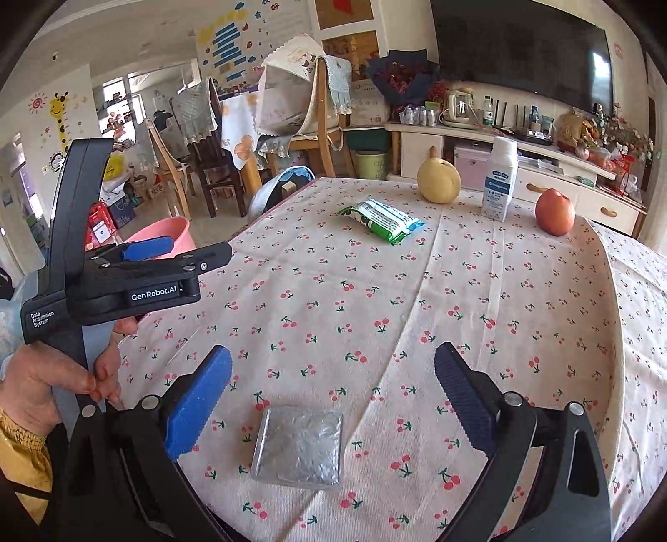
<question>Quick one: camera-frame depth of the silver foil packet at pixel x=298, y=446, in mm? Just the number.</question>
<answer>148</answer>
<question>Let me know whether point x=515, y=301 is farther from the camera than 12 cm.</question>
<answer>Yes.</answer>
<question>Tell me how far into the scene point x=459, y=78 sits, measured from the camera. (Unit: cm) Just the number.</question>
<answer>105.7</answer>
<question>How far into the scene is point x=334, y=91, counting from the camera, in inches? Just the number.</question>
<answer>44.8</answer>
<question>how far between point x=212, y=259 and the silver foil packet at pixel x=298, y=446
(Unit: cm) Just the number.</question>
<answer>14.5</answer>
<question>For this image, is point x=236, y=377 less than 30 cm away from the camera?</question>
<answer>Yes.</answer>
